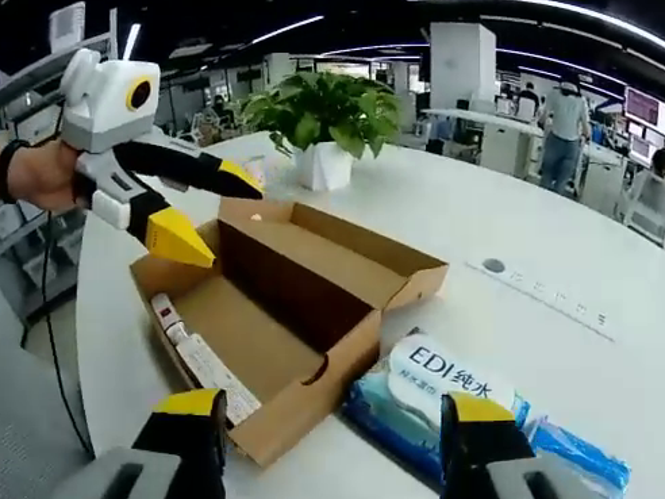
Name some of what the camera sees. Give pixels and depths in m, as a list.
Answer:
- open brown cardboard shoe box (295, 298): 0.316 m
- white power strip (546, 300): 0.329 m
- white printed slip (203, 365): 0.212 m
- potted plant (321, 115): 0.571 m

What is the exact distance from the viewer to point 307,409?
196 millimetres

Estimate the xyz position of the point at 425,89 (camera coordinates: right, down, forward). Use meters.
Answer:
(1.791, -3.131, 4.736)

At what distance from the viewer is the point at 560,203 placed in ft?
2.095

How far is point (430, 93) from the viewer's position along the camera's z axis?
4.534 m

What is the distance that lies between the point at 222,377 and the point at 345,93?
581 mm

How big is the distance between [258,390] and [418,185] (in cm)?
62.9

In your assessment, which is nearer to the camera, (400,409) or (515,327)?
(400,409)

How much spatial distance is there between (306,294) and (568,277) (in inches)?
17.26

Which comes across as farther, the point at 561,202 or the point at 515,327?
the point at 561,202

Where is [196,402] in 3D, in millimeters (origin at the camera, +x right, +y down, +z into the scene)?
(-50, 55, 85)

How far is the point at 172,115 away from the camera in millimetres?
4703

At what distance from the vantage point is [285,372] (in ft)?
0.898

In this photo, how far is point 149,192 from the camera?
0.523 ft

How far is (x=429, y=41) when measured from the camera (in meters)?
4.193

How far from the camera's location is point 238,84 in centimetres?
540.3

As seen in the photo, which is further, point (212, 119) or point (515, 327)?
point (212, 119)

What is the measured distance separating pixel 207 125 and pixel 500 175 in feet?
15.958
